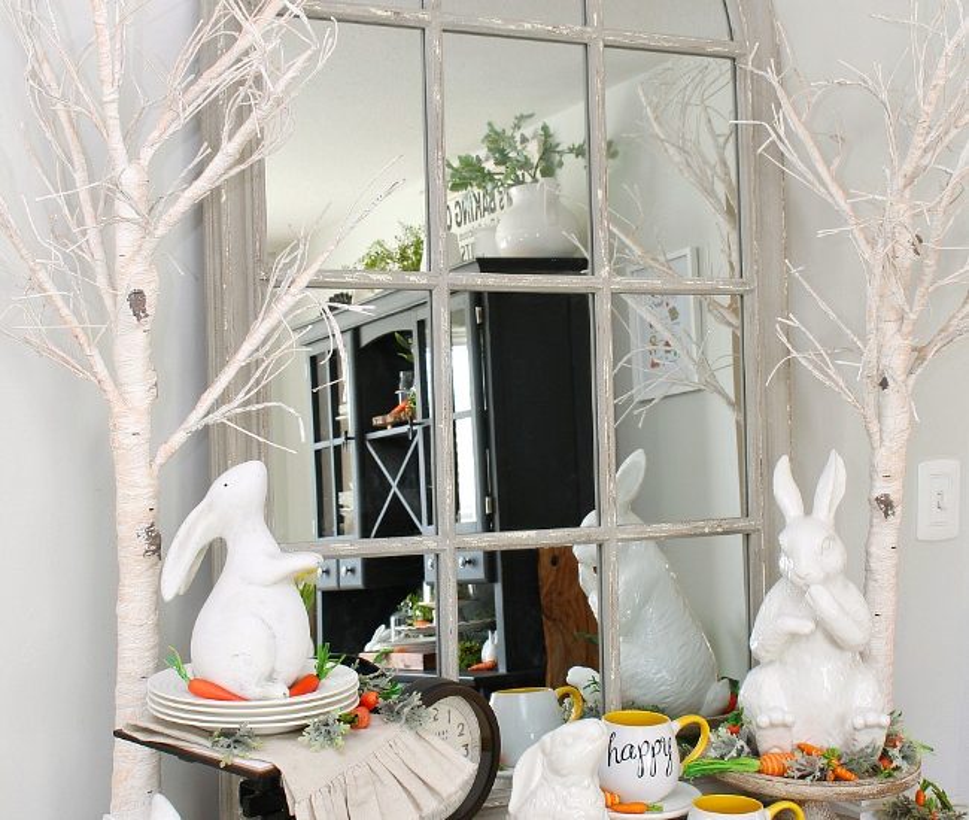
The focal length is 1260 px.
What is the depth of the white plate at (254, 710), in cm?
132.4
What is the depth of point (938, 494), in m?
1.82
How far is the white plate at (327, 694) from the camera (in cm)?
136.9
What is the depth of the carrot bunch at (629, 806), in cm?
155.2
